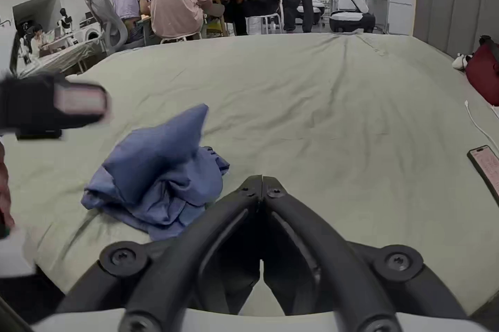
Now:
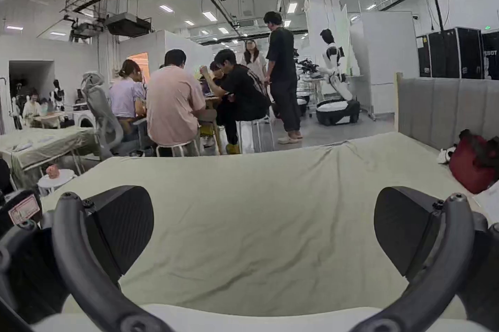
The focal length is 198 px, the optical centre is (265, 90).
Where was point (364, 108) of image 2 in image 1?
[380, 27]
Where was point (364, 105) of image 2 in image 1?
[379, 24]
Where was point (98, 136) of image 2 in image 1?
[103, 41]
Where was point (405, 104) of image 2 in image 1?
[422, 7]
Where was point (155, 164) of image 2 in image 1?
[155, 49]
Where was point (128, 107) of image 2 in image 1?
[133, 7]
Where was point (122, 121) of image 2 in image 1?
[126, 22]
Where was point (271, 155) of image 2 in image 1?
[275, 36]
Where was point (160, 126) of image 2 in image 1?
[164, 17]
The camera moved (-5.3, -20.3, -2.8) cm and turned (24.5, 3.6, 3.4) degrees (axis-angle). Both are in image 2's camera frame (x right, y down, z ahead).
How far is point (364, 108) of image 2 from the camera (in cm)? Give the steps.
In image 1: (380, 27)
Lens distortion: too large to triangulate
Depth ≈ 332.5 cm
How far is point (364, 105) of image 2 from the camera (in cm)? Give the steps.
In image 1: (379, 24)
Lens distortion: too large to triangulate
Depth ≈ 331.4 cm
